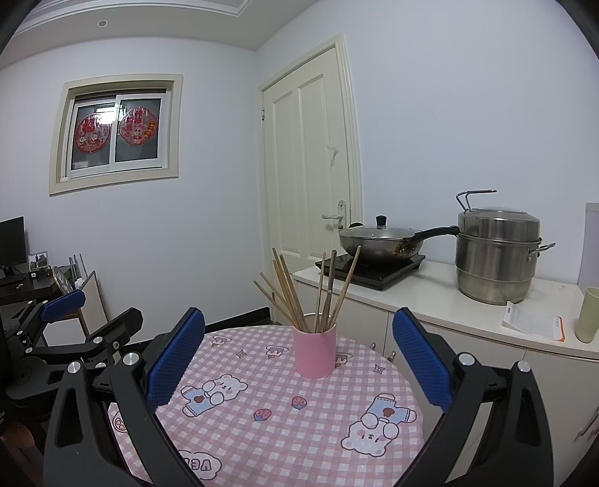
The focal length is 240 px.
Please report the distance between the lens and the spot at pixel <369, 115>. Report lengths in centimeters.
about 101.5 cm
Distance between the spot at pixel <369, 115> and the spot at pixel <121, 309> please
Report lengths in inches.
about 77.7 in
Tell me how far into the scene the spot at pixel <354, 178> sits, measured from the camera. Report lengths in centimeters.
about 116.0 cm
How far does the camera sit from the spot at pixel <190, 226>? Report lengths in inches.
about 62.3 in
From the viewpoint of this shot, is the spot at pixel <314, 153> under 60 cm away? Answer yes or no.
no
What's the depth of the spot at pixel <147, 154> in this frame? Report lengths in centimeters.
about 138.4 cm
